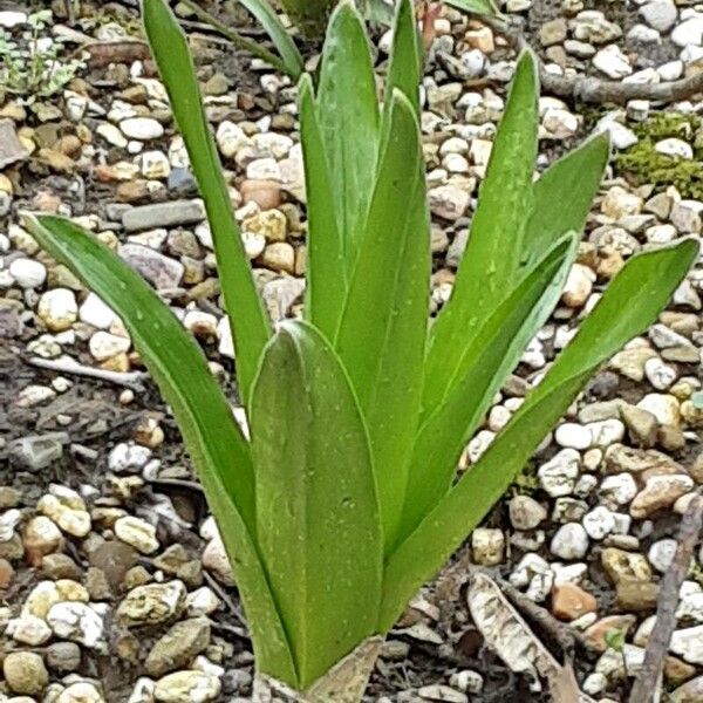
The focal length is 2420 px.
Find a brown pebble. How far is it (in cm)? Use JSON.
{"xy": [608, 627], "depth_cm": 77.7}
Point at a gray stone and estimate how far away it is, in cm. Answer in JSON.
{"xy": [163, 215], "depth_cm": 91.4}
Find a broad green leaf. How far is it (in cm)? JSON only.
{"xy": [189, 413], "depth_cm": 64.4}
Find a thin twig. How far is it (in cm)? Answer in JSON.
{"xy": [90, 372], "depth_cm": 84.7}
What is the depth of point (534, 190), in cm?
70.6
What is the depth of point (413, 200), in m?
0.632
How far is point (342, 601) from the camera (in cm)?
66.1
